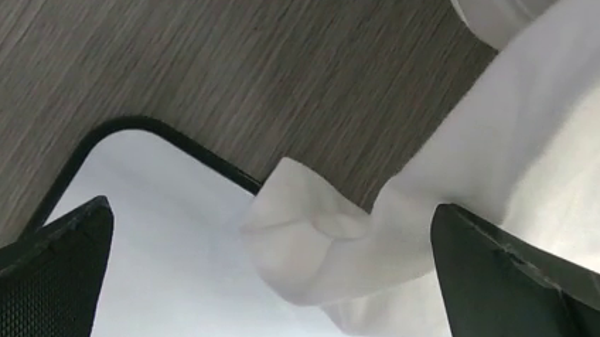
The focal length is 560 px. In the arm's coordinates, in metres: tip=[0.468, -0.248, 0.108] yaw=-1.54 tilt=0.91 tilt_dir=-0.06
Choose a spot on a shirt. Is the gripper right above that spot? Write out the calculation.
Shirt: at (319, 245)
Where the gripper would land: (258, 192)
Error right in the image ≈ 0.020 m
Error up in the image ≈ -0.019 m
Image right, in the arm's axes = (cos(yaw), sin(yaw)) = (cos(-1.54), sin(-1.54)) = (0.031, -1.000)
Image up, in the arm's axes = (-sin(yaw), cos(yaw)) = (1.000, 0.031)
Move = error right × image right + error up × image up = 0.020 × (0.031, -1.000) + (-0.019) × (1.000, 0.031) = (-0.018, -0.021) m
Goal = tip + move = (0.468, -0.248) + (-0.018, -0.021) = (0.450, -0.269) m
Distance to move = √((-0.018)² + (-0.021)²) = 0.028 m
Lined up (within 0.02 m)? 0.028 ≥ 0.02, so no
